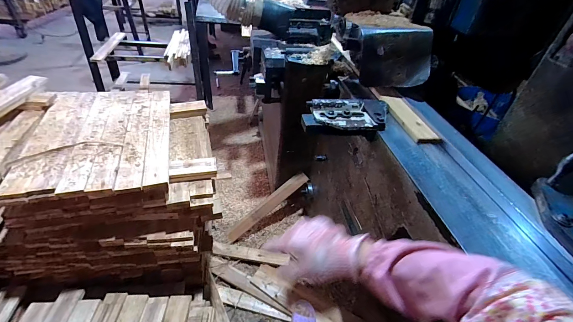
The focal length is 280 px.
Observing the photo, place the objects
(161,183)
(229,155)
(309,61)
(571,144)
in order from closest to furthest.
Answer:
(571,144) < (161,183) < (309,61) < (229,155)

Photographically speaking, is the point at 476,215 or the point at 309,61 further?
the point at 309,61

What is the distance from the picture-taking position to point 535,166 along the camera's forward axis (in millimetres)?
637

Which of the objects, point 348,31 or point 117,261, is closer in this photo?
point 117,261

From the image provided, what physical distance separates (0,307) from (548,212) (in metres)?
1.317

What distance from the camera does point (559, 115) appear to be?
1.947 feet

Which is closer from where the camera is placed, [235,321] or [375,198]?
[375,198]

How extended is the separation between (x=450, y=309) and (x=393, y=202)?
0.331m

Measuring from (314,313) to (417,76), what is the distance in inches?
35.44

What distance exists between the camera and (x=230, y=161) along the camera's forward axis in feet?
5.818

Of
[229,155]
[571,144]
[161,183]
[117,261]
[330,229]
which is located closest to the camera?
[330,229]

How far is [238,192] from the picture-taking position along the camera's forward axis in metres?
1.578

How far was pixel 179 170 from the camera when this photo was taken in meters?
0.811

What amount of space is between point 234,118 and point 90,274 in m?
1.436

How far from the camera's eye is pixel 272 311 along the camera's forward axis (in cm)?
110.8

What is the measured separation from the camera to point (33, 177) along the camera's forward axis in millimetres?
701

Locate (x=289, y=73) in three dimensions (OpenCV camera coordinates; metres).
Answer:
(0.010, -0.337, 1.090)

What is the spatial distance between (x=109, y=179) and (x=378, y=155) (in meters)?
0.690

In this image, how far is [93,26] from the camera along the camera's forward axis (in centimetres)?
176.4

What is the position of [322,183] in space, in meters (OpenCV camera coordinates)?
(0.151, 0.094, 1.201)

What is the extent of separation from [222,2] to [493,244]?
115.7 centimetres

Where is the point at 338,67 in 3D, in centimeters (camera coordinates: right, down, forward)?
(18.9, -34.0, 102.9)

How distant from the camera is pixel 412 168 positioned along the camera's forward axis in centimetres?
62.9
